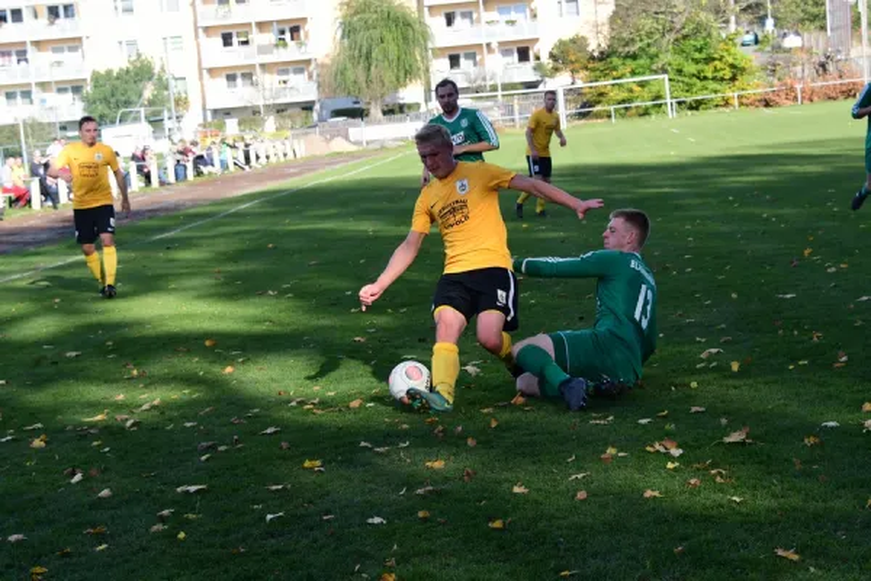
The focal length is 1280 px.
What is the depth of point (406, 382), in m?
8.40
